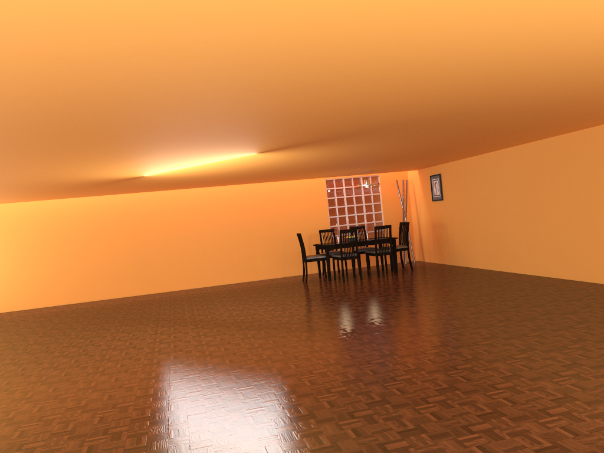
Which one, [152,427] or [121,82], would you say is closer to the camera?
[121,82]

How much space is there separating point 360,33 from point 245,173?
204 inches

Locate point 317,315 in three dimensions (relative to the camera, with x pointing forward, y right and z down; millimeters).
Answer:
(5531, 159, 945)

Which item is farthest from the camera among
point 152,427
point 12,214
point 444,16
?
point 12,214

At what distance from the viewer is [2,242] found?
8421mm

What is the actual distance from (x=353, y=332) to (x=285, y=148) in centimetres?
181

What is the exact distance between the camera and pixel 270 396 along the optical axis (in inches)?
124

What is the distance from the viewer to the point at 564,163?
6115 mm

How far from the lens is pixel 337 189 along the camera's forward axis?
386 inches

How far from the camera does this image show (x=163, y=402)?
3.22m

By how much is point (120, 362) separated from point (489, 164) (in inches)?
223

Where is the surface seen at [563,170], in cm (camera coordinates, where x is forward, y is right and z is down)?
(615, 307, -66)

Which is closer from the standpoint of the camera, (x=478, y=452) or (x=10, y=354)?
(x=478, y=452)

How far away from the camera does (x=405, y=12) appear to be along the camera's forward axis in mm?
1791

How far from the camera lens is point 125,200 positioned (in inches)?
350

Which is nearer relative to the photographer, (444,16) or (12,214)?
(444,16)

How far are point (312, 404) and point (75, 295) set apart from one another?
6911mm

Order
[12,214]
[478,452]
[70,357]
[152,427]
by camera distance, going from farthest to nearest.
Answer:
1. [12,214]
2. [70,357]
3. [152,427]
4. [478,452]

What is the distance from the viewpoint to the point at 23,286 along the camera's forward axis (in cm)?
850

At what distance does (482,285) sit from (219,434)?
4656 mm

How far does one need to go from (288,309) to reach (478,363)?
298 cm

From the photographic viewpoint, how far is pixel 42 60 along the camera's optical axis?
1914 mm

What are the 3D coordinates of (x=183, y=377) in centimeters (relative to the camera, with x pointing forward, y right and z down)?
(373, -84, 107)
